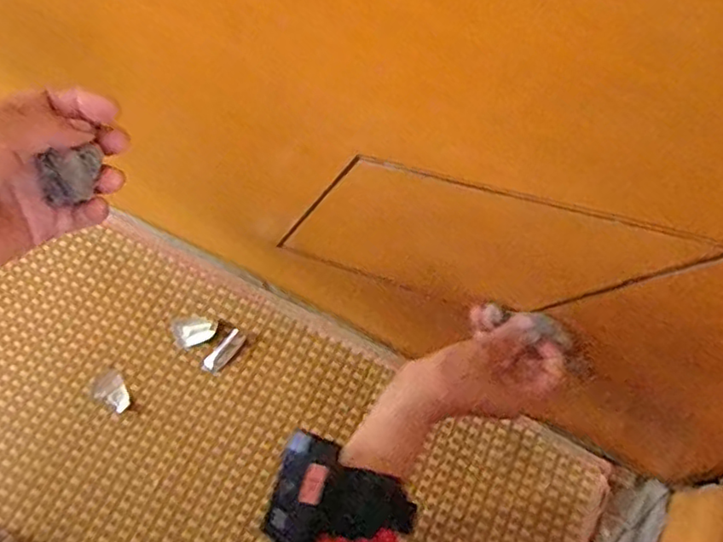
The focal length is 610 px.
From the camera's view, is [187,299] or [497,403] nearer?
[497,403]

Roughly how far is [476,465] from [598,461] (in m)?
0.13

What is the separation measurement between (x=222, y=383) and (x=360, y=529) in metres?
0.33

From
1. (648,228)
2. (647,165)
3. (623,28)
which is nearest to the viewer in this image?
(623,28)

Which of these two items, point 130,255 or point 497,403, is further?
point 130,255

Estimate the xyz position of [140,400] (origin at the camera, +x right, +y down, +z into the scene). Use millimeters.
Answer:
(-243, 142, 670)

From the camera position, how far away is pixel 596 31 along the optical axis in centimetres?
25.3

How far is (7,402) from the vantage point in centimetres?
66.1

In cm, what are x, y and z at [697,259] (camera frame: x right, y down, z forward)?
(18.9, -0.6, 34.0)

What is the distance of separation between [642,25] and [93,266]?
2.153 ft

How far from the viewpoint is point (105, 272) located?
724 millimetres

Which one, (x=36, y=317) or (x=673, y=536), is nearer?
(x=673, y=536)

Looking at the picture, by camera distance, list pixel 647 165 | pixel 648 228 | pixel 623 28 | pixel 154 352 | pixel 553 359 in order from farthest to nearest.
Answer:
pixel 154 352, pixel 553 359, pixel 648 228, pixel 647 165, pixel 623 28

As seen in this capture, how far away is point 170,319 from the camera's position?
70.8 cm

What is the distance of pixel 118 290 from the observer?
718mm

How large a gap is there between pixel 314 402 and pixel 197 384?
0.433 feet

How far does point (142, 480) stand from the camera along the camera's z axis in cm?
63.8

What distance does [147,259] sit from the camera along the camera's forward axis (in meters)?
0.73

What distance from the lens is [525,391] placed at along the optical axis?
1.565 ft

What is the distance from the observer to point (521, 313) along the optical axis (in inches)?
18.68

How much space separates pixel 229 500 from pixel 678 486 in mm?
475

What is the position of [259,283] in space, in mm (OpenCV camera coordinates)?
(-120, 15, 718)

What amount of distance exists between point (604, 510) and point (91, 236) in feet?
2.17
